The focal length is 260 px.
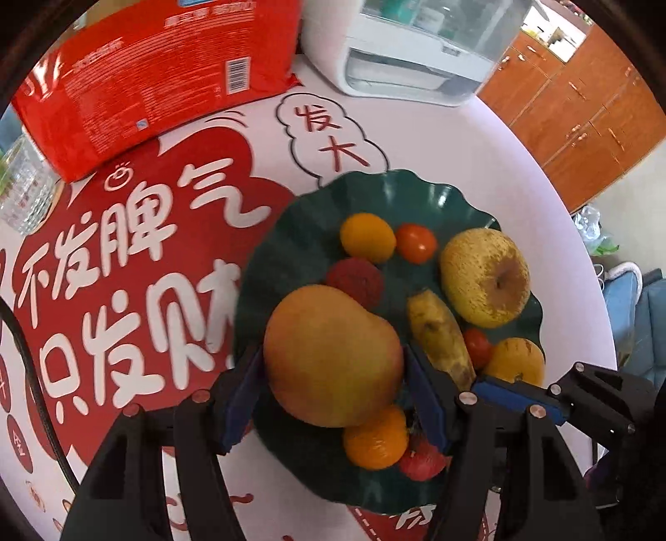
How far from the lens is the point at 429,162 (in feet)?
0.78

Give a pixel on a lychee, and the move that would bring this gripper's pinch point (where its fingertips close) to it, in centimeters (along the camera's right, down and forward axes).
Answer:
(420, 458), offset (4.9, 6.2, -2.1)

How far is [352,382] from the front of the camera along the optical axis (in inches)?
3.44

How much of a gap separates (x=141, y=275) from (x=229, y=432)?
0.456 feet

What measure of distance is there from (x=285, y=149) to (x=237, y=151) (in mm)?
43

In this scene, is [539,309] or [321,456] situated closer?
[321,456]

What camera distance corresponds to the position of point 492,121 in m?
0.33

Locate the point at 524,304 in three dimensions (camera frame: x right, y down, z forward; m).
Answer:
(0.129, 0.015, 0.135)

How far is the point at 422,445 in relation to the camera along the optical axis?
0.11 m

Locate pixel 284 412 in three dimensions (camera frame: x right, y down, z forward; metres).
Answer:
(-0.024, 0.068, 0.120)

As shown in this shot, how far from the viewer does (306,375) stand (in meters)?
0.09

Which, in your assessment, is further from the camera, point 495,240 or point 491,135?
point 491,135

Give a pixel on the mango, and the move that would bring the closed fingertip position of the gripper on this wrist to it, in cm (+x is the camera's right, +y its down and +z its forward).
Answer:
[333, 353], offset (0.1, -1.0, -4.3)

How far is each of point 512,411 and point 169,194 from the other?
0.25m

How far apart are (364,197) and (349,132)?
0.346ft

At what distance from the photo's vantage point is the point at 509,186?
266 mm

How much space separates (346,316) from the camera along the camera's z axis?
9.4 cm

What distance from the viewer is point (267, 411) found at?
11.5 centimetres
